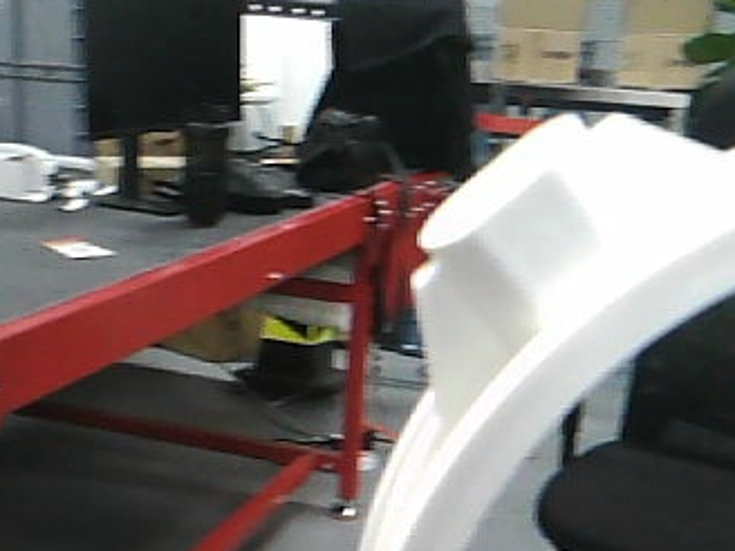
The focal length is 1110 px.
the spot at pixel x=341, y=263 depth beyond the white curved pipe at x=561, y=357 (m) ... 2.4
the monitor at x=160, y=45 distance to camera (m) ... 2.1
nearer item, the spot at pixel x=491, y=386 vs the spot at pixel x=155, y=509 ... spot at pixel x=491, y=386
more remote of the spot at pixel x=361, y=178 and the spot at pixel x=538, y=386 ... spot at pixel x=361, y=178
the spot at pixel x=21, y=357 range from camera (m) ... 1.4
